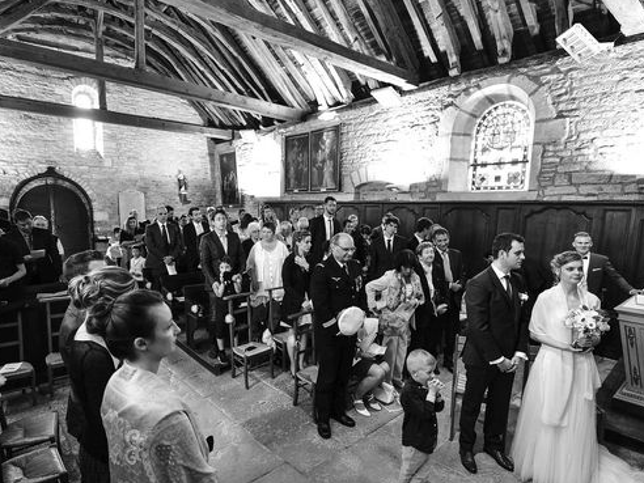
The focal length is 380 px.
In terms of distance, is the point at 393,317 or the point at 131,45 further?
the point at 131,45

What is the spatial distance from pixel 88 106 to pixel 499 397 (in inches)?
553

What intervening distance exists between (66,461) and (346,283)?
9.62 feet

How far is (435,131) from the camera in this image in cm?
807

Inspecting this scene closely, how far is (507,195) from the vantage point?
7196 mm

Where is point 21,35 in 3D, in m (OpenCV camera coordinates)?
(-8.57, -5.82, 10.51)

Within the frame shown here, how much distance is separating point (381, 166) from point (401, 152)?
0.56 metres

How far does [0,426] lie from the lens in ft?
10.1

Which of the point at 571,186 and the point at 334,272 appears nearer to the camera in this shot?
the point at 334,272

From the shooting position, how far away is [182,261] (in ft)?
22.2

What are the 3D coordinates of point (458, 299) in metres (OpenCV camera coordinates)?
(1.93, 0.84, 5.51)

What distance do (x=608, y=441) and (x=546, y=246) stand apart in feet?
11.6

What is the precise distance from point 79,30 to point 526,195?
12.9 m

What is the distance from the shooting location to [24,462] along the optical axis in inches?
87.1

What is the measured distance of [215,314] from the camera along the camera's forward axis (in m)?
4.94

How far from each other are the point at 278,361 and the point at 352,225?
2.55 m

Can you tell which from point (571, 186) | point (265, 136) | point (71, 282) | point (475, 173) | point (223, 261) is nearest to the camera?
point (71, 282)

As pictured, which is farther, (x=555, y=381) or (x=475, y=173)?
(x=475, y=173)

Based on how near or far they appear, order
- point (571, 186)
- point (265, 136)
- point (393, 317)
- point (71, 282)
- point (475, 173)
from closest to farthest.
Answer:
point (71, 282) < point (393, 317) < point (571, 186) < point (475, 173) < point (265, 136)

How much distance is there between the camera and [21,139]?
10940 millimetres

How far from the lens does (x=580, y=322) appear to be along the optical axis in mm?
2805

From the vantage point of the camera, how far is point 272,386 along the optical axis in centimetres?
443

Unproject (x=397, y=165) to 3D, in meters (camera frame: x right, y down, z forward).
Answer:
(1.63, -1.65, 8.65)
